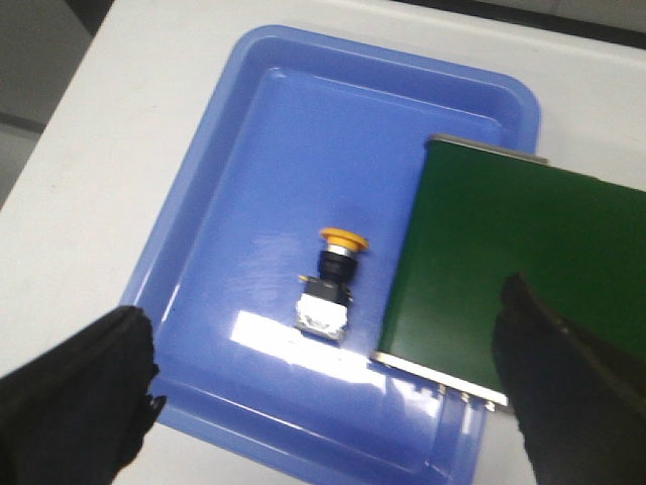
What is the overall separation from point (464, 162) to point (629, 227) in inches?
4.31

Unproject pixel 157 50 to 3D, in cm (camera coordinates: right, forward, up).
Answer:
(-16.0, 48.5, 16.6)

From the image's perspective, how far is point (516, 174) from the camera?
337mm

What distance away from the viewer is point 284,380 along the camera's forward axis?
0.366 meters

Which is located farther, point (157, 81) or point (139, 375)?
point (157, 81)

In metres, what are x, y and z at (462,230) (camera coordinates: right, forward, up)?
(0.091, 0.326, -0.006)

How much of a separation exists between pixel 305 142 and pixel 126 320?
0.347m

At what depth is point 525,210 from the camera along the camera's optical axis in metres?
0.328

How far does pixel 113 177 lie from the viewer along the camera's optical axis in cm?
43.6

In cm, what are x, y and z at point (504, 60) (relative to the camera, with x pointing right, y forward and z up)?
(16.1, 44.8, 14.5)

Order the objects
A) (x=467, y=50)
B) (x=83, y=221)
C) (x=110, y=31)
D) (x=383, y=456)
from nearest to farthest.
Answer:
1. (x=383, y=456)
2. (x=83, y=221)
3. (x=467, y=50)
4. (x=110, y=31)

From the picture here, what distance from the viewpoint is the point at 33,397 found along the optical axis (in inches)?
2.88

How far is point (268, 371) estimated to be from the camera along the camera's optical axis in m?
0.369

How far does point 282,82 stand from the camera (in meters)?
0.458

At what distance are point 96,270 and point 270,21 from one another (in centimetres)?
28.1

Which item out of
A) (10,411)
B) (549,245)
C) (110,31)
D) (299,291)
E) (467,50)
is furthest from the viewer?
(110,31)

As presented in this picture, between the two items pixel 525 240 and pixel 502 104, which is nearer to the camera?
pixel 525 240

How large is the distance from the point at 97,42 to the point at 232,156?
0.196 m

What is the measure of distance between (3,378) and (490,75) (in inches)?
16.14

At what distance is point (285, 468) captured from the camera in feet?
1.049

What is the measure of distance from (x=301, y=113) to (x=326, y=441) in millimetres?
269

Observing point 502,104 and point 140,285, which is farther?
point 502,104

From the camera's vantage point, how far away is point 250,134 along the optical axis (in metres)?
0.442
